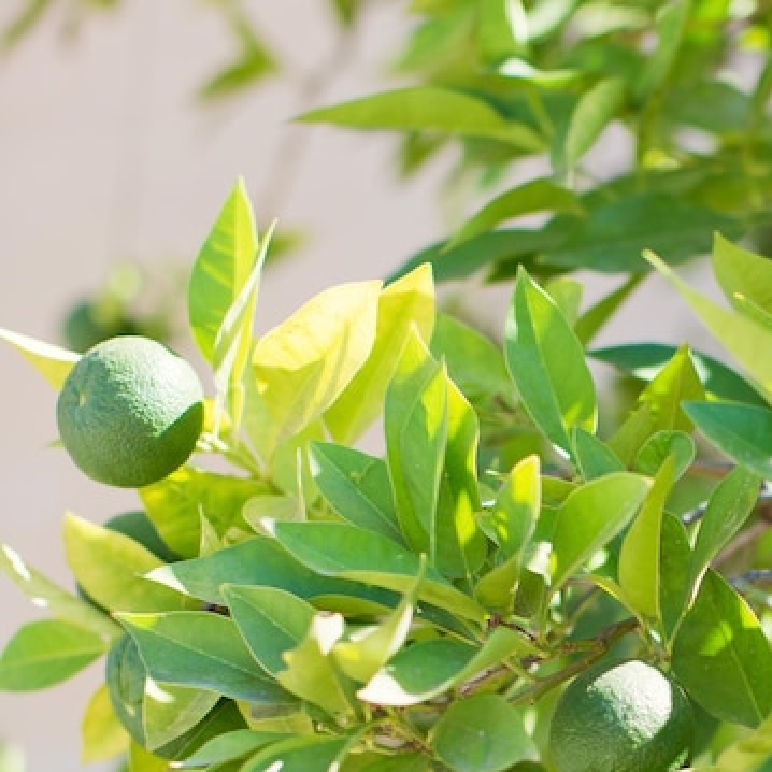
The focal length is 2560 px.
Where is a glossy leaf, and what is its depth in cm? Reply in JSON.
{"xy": [429, 115], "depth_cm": 107.7}
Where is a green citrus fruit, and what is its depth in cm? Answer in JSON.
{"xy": [620, 734], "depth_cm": 78.9}
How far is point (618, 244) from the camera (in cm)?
107.7
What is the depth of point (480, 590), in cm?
78.9
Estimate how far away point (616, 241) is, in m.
1.08
